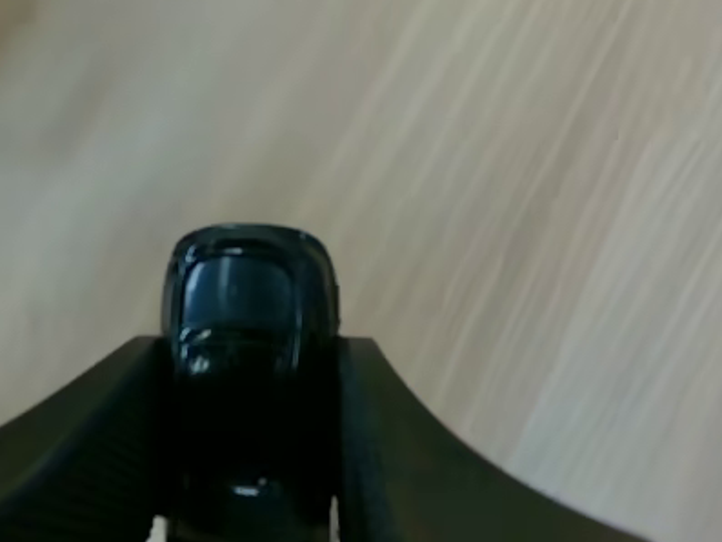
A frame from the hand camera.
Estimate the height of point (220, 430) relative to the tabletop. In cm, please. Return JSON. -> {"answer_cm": 8.6}
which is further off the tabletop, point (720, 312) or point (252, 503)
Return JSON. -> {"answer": "point (252, 503)"}
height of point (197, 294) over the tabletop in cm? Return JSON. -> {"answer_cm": 8.9}
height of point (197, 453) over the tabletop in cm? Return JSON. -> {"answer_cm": 8.4}
